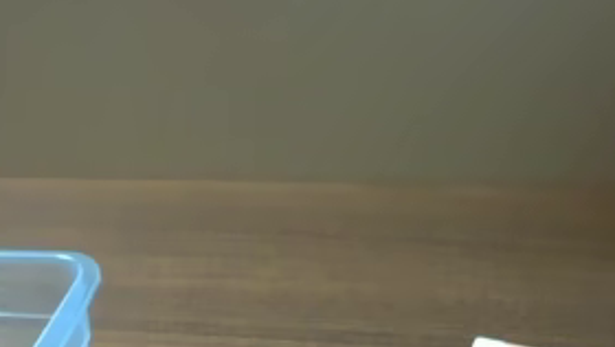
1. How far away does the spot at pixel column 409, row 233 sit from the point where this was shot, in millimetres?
550
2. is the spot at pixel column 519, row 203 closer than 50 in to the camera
yep
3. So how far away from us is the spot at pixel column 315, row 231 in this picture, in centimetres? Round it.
56
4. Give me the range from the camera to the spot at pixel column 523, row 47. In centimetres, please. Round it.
58
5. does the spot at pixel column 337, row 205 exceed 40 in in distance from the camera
nope
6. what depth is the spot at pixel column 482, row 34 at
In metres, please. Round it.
0.58
